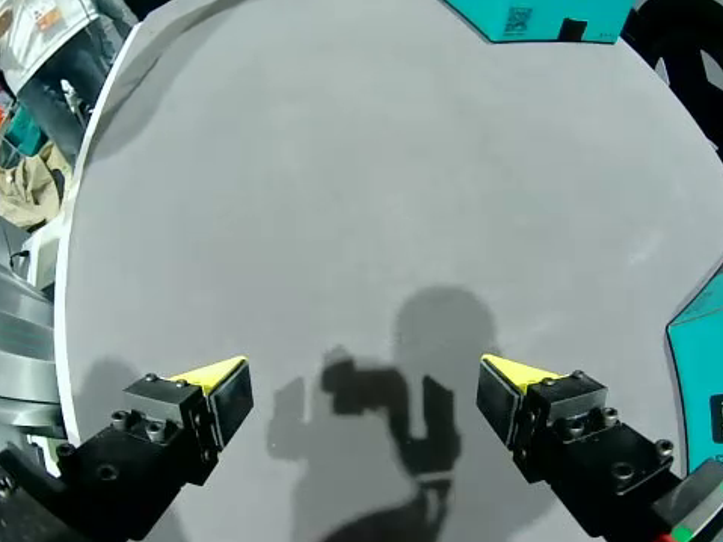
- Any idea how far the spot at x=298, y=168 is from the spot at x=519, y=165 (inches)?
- 8.1 inches.
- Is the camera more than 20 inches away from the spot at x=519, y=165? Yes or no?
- No.
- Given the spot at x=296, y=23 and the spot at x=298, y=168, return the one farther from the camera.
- The spot at x=296, y=23.
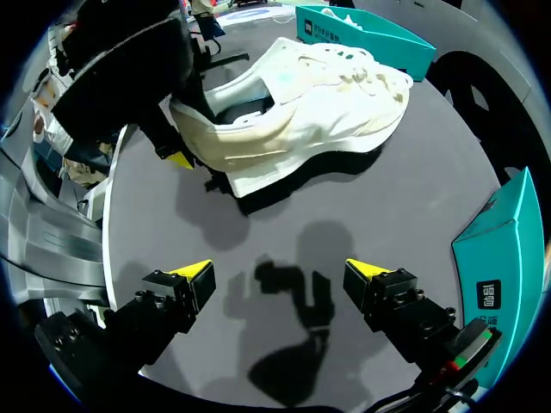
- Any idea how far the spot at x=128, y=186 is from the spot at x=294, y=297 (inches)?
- 14.8 inches.
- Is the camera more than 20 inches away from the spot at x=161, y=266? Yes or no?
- No.
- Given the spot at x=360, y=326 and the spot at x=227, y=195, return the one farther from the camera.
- The spot at x=227, y=195.
